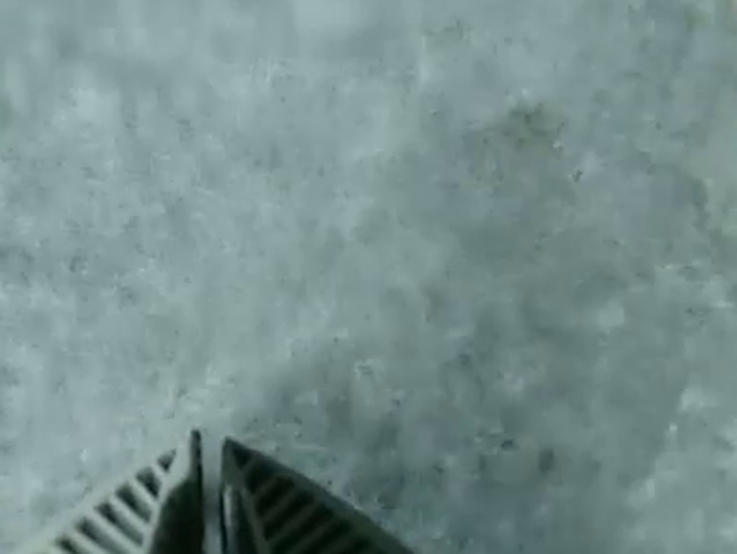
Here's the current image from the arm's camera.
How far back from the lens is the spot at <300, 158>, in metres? About 0.160 metres
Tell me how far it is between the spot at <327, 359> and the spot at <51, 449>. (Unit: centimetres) About 5.1 centimetres
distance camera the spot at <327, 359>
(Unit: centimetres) About 15.3 centimetres
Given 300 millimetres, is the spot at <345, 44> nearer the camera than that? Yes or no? Yes
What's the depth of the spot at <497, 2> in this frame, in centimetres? About 17.0 centimetres
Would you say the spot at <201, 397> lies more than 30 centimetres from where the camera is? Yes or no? No
